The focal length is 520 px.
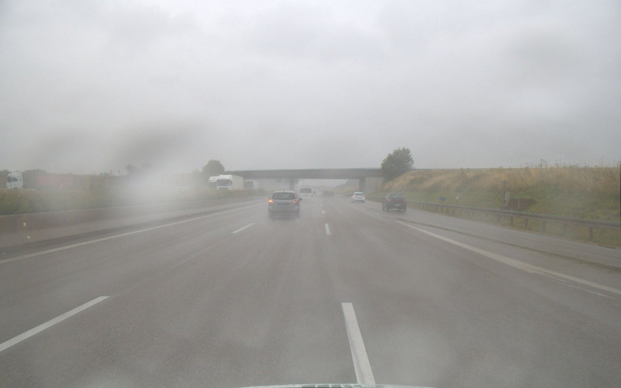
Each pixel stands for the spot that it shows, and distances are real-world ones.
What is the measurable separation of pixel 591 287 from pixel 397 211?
3414 cm

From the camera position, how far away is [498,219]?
31723 millimetres

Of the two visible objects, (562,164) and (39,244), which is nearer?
(39,244)

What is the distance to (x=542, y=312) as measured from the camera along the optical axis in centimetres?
668

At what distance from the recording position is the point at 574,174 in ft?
113

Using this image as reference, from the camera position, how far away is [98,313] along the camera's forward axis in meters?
6.29

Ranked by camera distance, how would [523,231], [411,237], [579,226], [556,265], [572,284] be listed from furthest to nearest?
[579,226]
[523,231]
[411,237]
[556,265]
[572,284]

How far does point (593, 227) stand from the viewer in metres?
25.0

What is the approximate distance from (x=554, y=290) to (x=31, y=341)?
731cm

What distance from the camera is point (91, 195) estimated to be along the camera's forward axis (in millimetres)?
20148

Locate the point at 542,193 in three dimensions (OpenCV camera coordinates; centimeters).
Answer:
(1521, 20, 3495)

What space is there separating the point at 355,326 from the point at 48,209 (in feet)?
42.5

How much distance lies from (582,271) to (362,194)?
62.9 meters

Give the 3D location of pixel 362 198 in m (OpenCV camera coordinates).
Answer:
(6.57, 0.99, 73.55)

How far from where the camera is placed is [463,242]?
1600 cm

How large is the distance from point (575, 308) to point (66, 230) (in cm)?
1463

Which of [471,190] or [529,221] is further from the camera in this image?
[471,190]

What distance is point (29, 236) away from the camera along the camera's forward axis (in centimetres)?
1430

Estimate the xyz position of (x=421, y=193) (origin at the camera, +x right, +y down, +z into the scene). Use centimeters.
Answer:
(1465, 29, 7236)

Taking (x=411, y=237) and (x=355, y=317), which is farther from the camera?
(x=411, y=237)

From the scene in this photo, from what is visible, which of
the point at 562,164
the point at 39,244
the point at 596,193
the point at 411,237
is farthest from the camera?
the point at 562,164

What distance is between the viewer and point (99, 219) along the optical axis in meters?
19.1

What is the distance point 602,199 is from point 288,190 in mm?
16576
